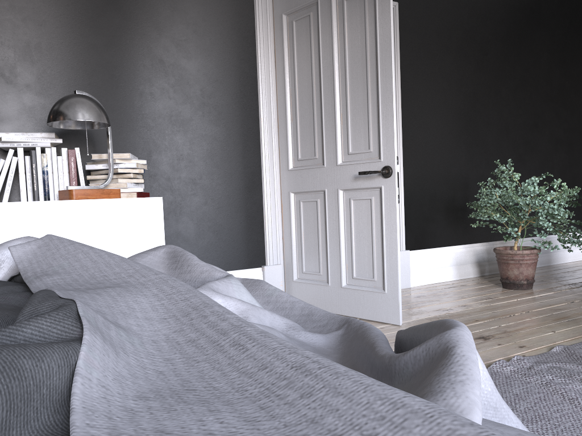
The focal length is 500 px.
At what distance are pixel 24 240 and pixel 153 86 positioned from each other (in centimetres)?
246

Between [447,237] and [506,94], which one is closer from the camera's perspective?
[447,237]

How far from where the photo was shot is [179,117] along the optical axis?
3.54 meters

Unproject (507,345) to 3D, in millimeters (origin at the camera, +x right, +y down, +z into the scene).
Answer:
(1172, 637, 2731)

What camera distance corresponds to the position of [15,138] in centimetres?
274

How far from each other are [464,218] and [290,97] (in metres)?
2.21

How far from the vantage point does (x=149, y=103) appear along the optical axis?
3.44 meters

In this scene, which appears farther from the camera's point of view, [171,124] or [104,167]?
[171,124]

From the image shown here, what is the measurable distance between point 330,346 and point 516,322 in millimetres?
2824

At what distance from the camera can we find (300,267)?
3.87m

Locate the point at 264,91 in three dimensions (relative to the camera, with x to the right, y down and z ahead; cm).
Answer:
(-20, -103, 381)

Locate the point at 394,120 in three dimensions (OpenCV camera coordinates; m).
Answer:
(0.65, -0.67, 3.14)

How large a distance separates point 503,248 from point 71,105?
11.9ft

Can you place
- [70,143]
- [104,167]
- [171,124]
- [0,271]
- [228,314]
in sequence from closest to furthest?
[228,314], [0,271], [104,167], [70,143], [171,124]

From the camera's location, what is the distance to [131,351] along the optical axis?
1.61ft

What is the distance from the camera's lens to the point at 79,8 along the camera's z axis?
3.21 meters

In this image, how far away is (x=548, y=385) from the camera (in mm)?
2101

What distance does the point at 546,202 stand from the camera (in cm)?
402

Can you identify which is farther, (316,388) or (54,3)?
(54,3)

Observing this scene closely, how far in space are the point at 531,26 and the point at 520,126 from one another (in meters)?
1.07

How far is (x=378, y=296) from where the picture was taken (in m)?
3.32

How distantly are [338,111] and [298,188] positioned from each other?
657 millimetres

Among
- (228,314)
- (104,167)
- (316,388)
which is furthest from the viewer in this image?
(104,167)
